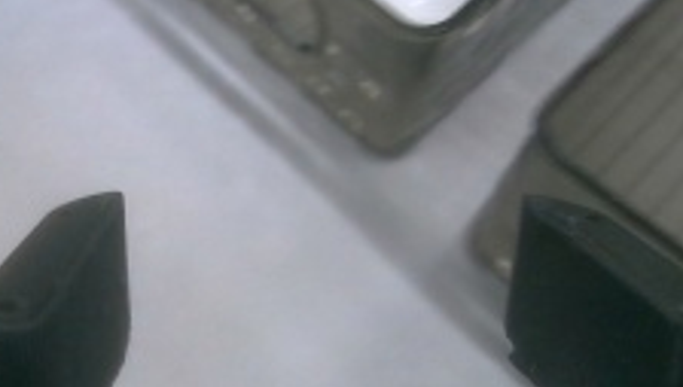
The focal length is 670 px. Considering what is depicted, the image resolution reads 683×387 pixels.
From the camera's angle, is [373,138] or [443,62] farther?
[373,138]

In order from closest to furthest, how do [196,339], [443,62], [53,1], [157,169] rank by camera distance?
[443,62] < [196,339] < [157,169] < [53,1]

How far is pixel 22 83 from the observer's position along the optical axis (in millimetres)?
237

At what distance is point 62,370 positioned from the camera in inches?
2.75

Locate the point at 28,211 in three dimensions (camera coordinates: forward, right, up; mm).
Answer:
(219, -108, -6)

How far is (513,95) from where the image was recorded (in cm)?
24.7

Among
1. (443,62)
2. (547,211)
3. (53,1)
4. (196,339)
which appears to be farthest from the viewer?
(53,1)

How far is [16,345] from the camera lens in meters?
0.063

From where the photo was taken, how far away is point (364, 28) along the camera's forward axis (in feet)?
0.576

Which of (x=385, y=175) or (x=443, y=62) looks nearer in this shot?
(x=443, y=62)

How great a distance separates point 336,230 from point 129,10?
12.0cm

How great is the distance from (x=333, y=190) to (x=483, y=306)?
0.061 meters

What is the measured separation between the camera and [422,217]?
22.8 centimetres

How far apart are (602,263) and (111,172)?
0.599 feet

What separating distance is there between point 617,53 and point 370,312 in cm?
13.2

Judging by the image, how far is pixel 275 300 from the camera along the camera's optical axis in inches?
8.42

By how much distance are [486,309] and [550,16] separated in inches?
4.45

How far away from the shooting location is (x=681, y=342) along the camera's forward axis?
7.1cm

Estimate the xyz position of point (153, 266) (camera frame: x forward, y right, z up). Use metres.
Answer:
(0.215, -0.062, -0.024)

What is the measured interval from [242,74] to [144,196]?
0.192 ft

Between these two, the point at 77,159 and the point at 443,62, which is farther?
the point at 77,159

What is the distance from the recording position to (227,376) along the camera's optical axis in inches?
8.02

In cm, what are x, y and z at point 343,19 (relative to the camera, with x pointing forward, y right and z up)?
(18.0, 0.0, 4.7)
